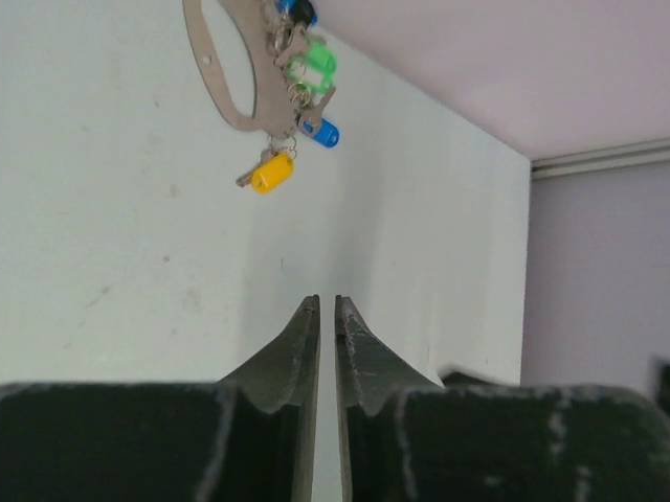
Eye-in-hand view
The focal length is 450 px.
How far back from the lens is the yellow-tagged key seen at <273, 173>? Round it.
Approximately 39 centimeters.

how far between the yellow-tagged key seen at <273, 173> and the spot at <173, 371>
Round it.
18 centimeters

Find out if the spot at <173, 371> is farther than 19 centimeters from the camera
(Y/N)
Y.

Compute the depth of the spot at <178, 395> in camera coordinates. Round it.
3 centimeters or so.

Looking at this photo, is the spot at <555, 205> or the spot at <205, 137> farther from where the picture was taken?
The spot at <555, 205> is deeper.

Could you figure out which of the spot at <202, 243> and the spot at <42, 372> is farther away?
It would be the spot at <202, 243>.

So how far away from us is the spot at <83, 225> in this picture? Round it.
Close to 30 centimeters.

